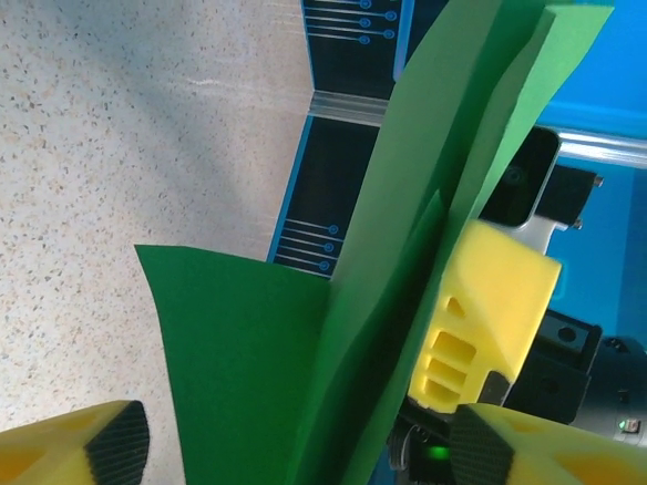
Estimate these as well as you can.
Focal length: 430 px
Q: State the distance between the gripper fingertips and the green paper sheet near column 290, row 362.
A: ~0.9 inches.
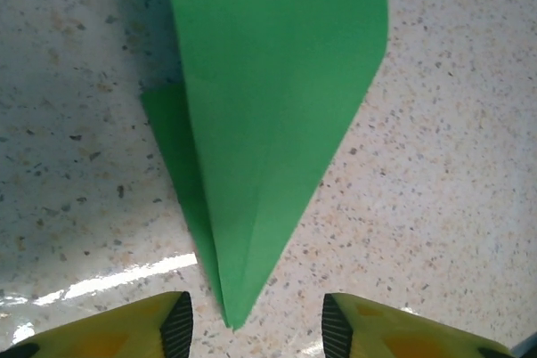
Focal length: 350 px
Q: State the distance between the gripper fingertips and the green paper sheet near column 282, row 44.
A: ~3.7 inches.
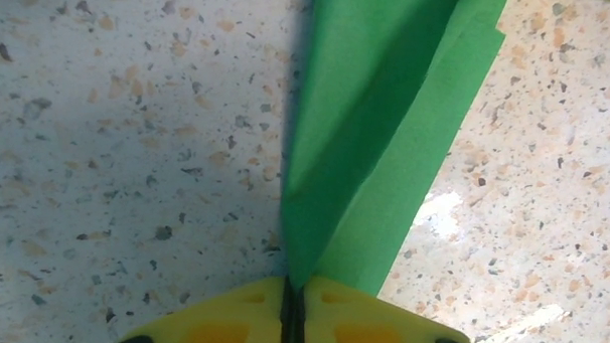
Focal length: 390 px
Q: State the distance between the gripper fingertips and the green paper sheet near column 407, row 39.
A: ~2.6 inches.
